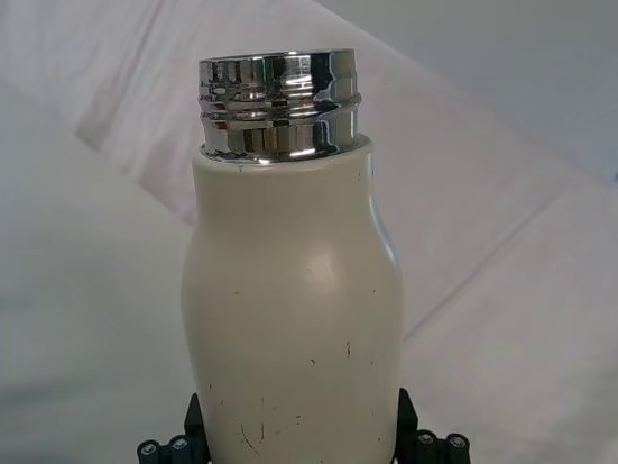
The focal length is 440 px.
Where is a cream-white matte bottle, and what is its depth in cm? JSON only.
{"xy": [293, 282], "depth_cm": 11.1}
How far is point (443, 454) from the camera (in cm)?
14.7
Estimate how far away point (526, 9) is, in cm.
56.8
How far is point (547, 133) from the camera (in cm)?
62.5
